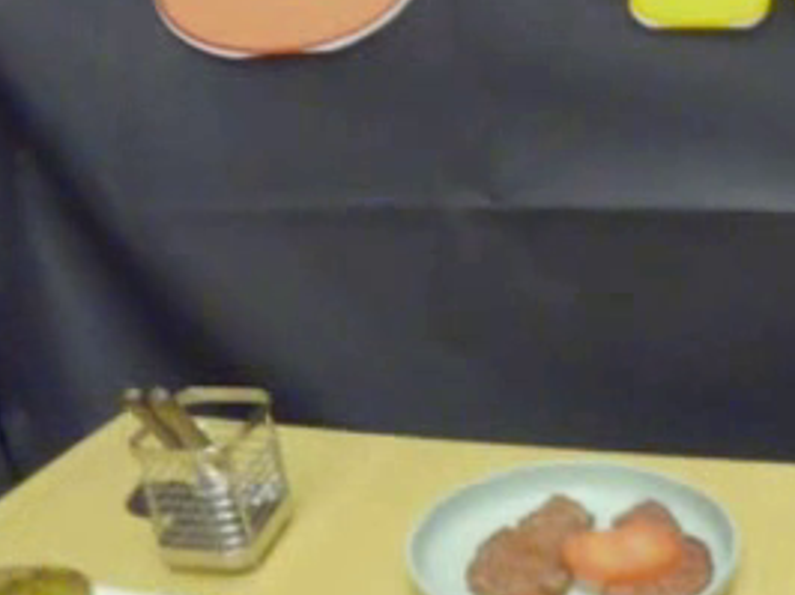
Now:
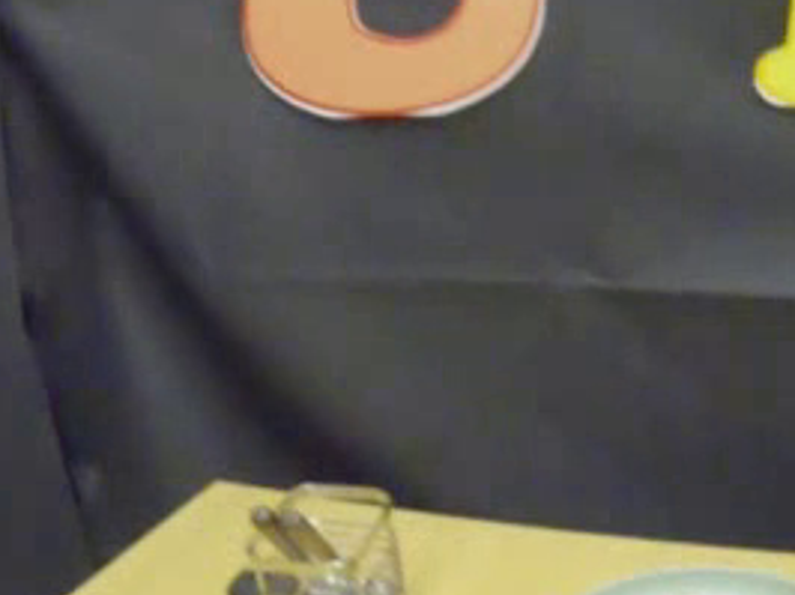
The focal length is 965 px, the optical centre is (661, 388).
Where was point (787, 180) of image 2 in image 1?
[664, 99]
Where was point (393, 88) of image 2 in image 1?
[289, 27]
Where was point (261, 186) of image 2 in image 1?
[167, 125]
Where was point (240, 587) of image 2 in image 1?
[136, 498]
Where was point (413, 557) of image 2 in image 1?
[299, 462]
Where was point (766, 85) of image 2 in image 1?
[640, 8]
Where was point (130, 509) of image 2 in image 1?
[48, 440]
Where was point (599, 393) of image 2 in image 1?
[486, 311]
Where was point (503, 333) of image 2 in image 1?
[394, 256]
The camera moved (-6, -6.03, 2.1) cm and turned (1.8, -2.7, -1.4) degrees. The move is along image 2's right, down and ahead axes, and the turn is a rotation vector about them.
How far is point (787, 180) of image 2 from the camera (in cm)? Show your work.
Match in image 1: (664, 99)
Lens distortion: too large to triangulate
Depth by eye: about 76.3 cm
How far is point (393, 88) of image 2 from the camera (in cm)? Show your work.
Match in image 1: (289, 27)
Lens distortion: too large to triangulate
Depth by eye: about 77.1 cm
